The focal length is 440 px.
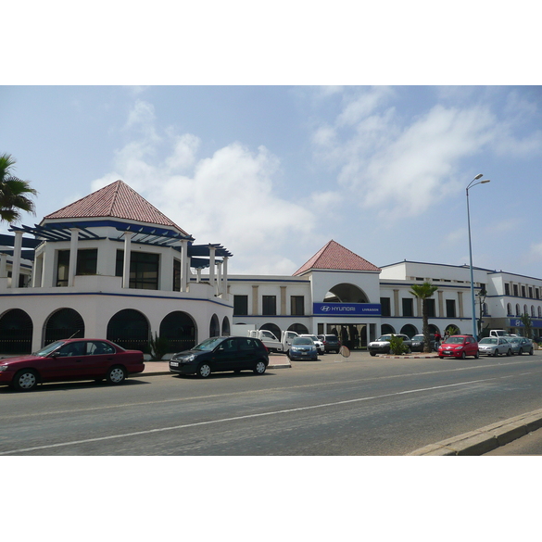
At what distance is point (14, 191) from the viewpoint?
59.0 ft

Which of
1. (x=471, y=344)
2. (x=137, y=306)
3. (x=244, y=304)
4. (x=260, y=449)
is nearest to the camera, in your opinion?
(x=260, y=449)

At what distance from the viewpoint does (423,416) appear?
341 inches

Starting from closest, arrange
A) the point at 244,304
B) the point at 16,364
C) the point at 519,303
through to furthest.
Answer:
the point at 16,364, the point at 244,304, the point at 519,303

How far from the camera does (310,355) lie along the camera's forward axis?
27622 mm

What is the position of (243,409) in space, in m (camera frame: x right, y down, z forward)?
(-0.60, 2.97, 9.55)

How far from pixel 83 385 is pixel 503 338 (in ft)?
100

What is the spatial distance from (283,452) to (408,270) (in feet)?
163

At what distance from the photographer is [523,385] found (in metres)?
13.7

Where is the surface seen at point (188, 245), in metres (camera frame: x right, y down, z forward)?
(-5.68, -1.72, 30.54)

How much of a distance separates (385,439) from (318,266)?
38.0 metres

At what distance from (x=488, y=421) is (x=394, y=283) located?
41.8 meters

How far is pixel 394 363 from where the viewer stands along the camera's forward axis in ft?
79.0

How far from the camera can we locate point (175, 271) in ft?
105

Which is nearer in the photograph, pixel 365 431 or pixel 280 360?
pixel 365 431

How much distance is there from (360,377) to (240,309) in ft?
93.7

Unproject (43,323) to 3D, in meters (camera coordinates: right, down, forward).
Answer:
(-11.64, 2.70, 22.64)

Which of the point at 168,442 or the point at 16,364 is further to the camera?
the point at 16,364

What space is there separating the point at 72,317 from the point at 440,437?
68.9 ft

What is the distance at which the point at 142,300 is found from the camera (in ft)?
78.3

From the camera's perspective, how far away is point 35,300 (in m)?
22.9

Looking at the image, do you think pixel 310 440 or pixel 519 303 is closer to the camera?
pixel 310 440

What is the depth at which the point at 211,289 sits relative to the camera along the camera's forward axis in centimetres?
2713
